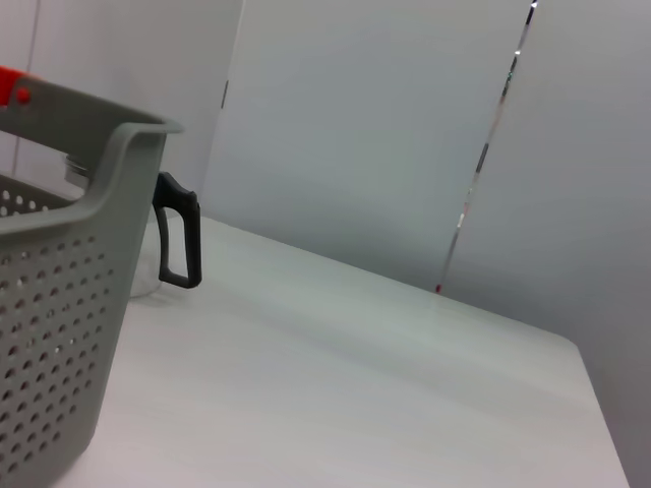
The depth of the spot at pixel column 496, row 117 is 872 millimeters.
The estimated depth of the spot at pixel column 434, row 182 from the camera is 907 millimeters.
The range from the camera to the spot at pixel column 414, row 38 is 873 millimeters.
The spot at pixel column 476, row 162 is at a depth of 889 millimeters.
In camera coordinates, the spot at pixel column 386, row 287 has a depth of 852 millimeters.
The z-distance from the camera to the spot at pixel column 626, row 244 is 871 millimeters.
